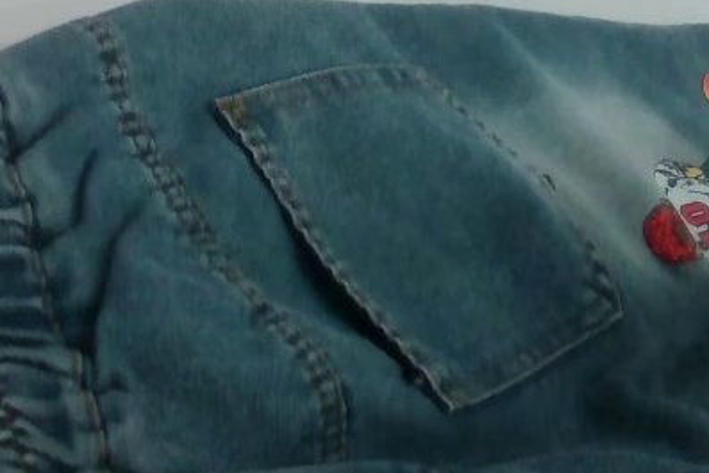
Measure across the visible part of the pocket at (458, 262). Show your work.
Actual span: about 12.0 cm
Edge pixels: (336, 70), (530, 374)
Span in the image = sqrt((530 - 336)^2 + (374 - 70)^2) = 361 px
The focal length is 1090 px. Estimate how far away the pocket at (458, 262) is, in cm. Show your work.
Depth = focal length * actual span / span in the image = 1090 * 12.0 / 361 = 36.2 cm
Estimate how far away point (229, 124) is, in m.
0.34
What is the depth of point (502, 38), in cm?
44.4
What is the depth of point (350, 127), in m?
0.37
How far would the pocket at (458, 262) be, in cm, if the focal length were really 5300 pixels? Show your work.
Depth = focal length * actual span / span in the image = 5300 * 12.0 / 361 = 176.2 cm
